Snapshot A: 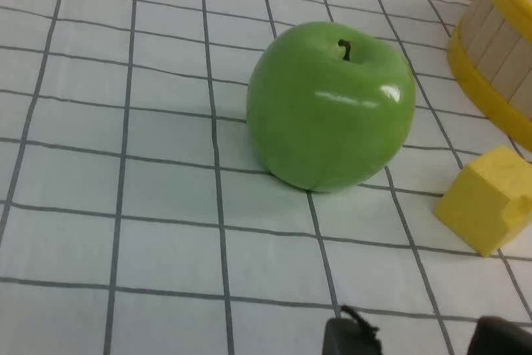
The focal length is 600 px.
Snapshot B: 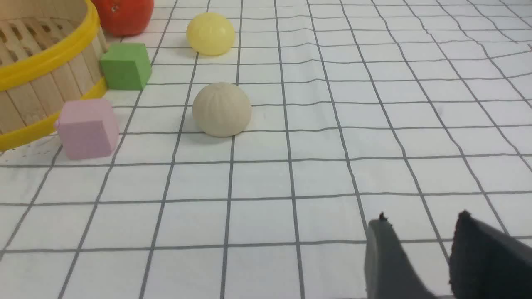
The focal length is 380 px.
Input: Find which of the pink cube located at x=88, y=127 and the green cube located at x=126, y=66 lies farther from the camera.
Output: The green cube
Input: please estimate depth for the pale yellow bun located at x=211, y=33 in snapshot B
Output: Approximately 41.8 cm
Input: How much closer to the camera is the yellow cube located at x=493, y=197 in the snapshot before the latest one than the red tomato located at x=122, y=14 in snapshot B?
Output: 15.3 cm
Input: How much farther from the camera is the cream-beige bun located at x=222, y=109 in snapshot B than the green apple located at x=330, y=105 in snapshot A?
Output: 5.1 cm
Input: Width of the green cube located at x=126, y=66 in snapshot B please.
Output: Approximately 5.0 cm
